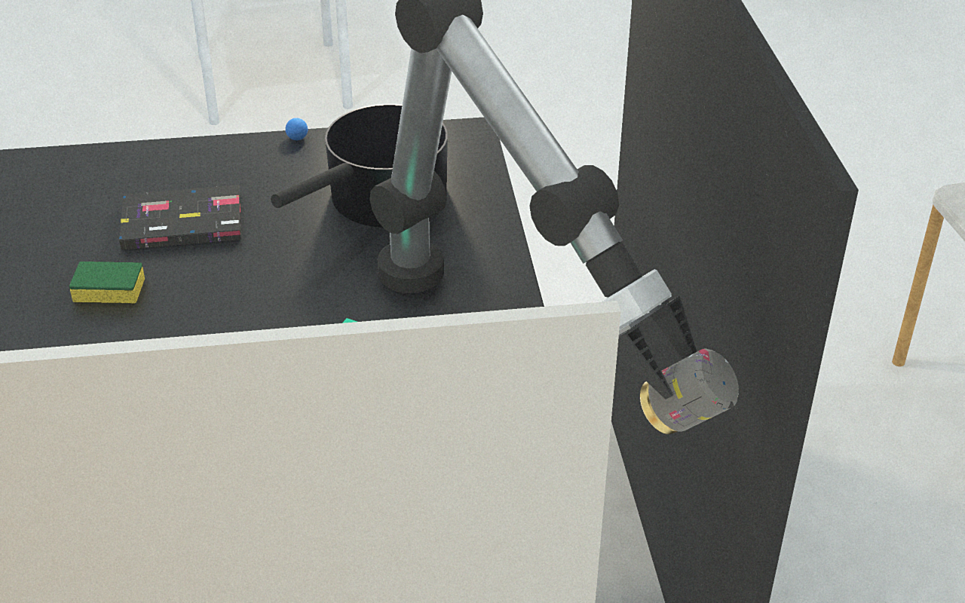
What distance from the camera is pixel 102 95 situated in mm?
3910

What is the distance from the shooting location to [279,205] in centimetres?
201.6

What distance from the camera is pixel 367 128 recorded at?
7.517 feet

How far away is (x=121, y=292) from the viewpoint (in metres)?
2.026

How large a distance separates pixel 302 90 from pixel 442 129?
1803 millimetres

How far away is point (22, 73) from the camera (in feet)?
13.148

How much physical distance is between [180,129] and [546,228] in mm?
2280

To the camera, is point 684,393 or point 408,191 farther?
point 408,191

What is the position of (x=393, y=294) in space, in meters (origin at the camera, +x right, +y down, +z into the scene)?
(-0.136, -0.011, 2.060)

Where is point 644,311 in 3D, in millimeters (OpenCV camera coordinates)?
(202, 13, 1676)

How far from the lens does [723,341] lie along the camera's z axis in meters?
1.970

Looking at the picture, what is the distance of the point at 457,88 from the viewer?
3.947 m

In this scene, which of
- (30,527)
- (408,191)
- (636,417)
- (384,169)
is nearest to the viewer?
(30,527)

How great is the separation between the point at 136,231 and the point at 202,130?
1.668 metres

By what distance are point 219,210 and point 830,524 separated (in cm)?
133.5

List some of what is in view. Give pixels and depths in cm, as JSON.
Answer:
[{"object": "sponge", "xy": [107, 282], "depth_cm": 203.0}]

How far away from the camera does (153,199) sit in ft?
7.289

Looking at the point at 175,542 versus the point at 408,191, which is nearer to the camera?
the point at 175,542
